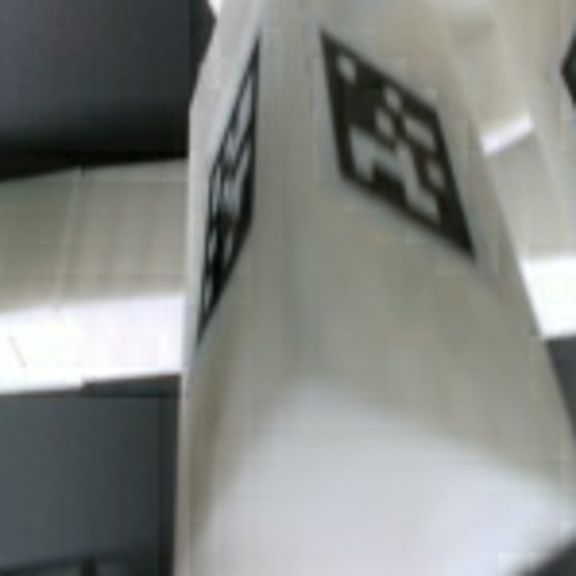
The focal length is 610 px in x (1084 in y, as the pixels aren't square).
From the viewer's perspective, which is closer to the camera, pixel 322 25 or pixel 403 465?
pixel 403 465

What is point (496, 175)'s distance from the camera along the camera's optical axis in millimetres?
164

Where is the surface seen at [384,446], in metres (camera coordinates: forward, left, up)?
(0.059, -0.009, -0.009)

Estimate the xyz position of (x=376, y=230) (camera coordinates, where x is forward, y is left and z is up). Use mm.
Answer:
(67, -10, 4)

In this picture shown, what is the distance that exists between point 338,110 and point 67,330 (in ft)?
0.386

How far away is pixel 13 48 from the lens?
0.551 ft

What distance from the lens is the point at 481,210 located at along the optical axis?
0.270 ft

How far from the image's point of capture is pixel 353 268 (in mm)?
62

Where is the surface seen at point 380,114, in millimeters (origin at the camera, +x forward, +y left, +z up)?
(80, -12, 13)

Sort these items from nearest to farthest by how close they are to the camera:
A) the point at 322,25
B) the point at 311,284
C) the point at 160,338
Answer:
the point at 311,284
the point at 322,25
the point at 160,338

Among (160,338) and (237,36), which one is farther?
(160,338)

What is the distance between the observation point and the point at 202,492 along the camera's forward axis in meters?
0.072

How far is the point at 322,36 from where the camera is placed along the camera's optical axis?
0.081 metres

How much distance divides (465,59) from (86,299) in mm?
105

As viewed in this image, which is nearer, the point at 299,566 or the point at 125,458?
the point at 299,566

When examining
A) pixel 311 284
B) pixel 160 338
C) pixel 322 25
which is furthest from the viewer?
pixel 160 338

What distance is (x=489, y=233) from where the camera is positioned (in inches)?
3.16

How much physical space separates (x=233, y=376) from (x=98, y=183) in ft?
0.413

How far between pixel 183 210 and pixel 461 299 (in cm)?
11.6

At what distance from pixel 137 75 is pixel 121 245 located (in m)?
0.027

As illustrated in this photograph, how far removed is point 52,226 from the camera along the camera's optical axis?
0.178m

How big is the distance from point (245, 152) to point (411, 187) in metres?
0.022

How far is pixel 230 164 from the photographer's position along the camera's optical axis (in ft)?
0.290
